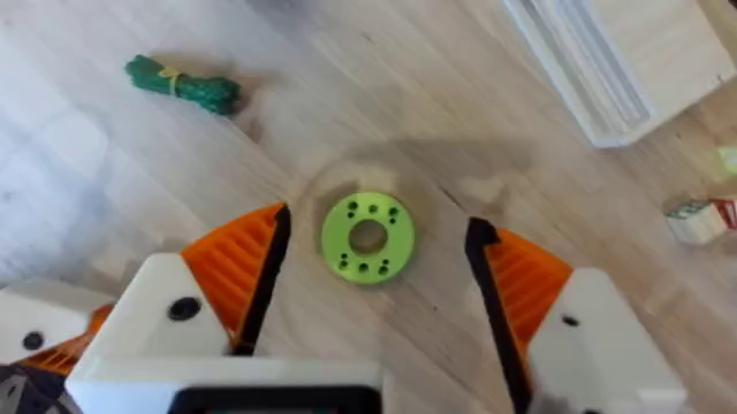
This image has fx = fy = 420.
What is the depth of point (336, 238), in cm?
39.9
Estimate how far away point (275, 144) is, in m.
0.411
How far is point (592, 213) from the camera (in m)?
0.419
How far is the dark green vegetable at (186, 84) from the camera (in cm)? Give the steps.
Actual span ≈ 10.1 cm
Edge pixels: (127, 64), (237, 101)
Apparent span = √((237 - 127)² + (101 - 64)²) = 116 px
Depth = focal length · actual span / apparent span = 420 · 10.1 / 116 = 36.6 cm
